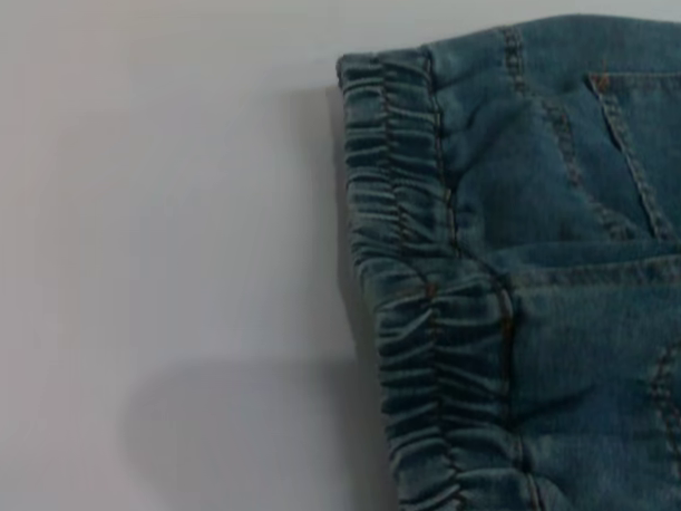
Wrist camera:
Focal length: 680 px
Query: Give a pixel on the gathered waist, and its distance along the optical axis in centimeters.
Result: (417, 327), 22.9 cm
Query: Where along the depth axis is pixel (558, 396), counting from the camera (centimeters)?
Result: 22.7
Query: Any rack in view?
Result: No.
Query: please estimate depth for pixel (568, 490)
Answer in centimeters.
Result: 21.5
